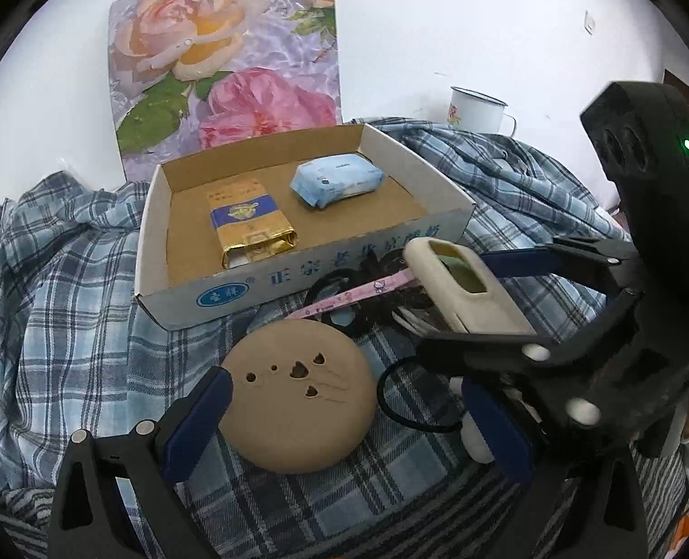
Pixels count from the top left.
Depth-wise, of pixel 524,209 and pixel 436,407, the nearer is pixel 436,407.
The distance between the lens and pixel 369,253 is 6.9 inches.
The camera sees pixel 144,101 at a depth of 8.5 inches.
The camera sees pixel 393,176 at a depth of 11.0 inches.
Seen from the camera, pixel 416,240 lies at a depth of 5.5 inches.
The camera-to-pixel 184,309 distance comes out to 5.5 inches.
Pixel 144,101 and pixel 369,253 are 12.8 inches apart.
